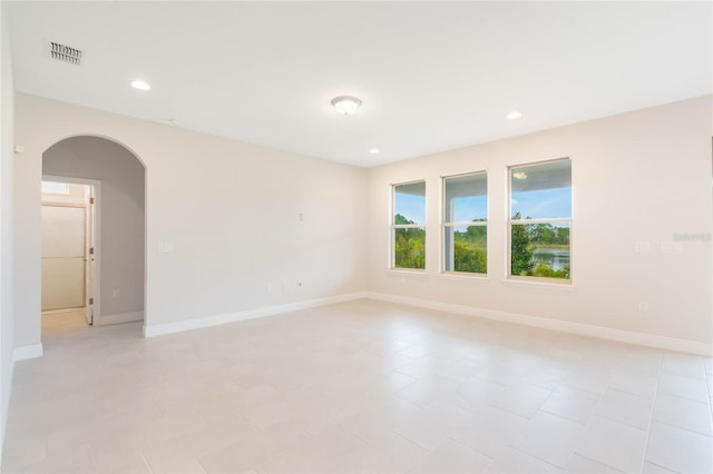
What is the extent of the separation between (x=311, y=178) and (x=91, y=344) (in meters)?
3.94

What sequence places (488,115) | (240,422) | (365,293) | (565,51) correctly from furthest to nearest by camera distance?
(365,293) > (488,115) > (565,51) > (240,422)

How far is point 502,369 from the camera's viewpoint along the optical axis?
320cm

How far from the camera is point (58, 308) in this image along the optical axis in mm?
5809

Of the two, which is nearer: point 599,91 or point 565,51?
point 565,51

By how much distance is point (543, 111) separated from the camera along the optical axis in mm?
4055

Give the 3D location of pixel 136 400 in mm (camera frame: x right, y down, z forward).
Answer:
(-1682, 1248, 2607)

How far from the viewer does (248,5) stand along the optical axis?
88.3 inches

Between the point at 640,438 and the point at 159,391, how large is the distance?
11.2 ft

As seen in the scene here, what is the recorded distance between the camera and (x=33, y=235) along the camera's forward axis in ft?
11.8

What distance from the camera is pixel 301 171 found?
605 centimetres

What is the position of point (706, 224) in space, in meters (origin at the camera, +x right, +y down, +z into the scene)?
(3.73, -0.14, 3.63)

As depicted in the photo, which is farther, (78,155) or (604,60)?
(78,155)

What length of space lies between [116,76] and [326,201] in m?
3.76

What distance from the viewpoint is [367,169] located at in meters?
7.21

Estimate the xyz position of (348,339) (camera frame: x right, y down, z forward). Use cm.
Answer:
(-10, 125, 415)

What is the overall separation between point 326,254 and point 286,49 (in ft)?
13.5

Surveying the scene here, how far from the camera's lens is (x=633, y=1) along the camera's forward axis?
221 centimetres

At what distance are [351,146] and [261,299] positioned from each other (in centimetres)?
287

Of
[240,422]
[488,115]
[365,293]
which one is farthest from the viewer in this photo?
[365,293]

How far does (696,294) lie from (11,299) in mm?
6749

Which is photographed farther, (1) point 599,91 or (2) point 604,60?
(1) point 599,91

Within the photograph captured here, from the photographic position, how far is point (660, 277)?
12.8ft
